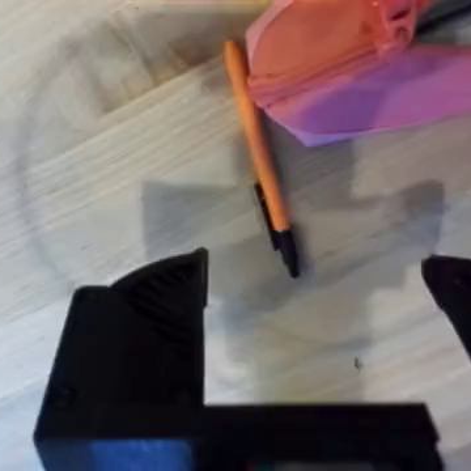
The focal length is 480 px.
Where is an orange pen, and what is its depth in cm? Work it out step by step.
Location: (268, 190)
Edge pixels: (227, 42), (292, 277)
Span in the image = √((292 − 227)² + (277 − 42)²) = 244 px
Actual span ≈ 14.6 cm
Distance = focal length × actual span / span in the image = 480 × 14.6 / 244 = 28.7 cm
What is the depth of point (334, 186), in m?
0.297
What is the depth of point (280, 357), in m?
0.327
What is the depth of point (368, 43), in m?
0.190
